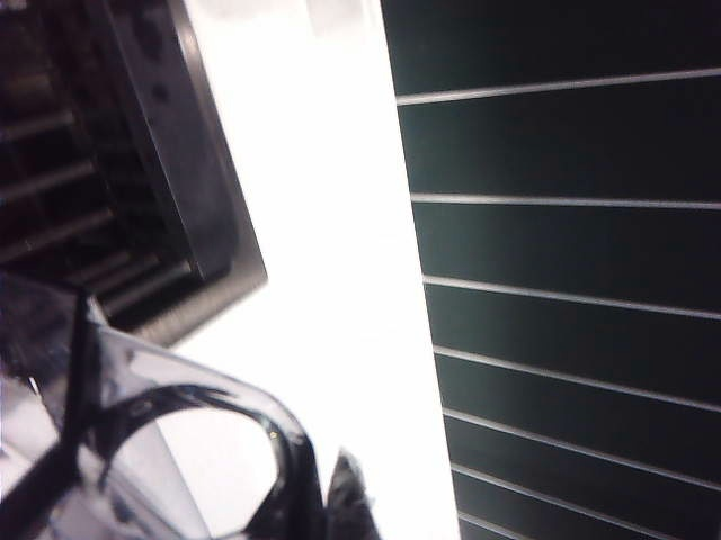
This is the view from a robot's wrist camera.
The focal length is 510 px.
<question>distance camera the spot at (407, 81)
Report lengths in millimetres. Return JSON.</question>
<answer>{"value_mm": 368}</answer>
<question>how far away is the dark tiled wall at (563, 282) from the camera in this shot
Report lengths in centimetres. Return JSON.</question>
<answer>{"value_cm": 37.4}</answer>
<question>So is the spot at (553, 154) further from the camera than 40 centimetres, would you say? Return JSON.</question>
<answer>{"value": false}</answer>
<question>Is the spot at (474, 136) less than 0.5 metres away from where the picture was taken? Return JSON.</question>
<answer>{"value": true}</answer>
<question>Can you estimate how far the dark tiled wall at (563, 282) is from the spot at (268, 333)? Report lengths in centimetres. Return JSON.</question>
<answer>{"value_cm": 21.8}</answer>
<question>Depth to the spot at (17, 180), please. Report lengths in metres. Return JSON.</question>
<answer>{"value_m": 0.290}</answer>
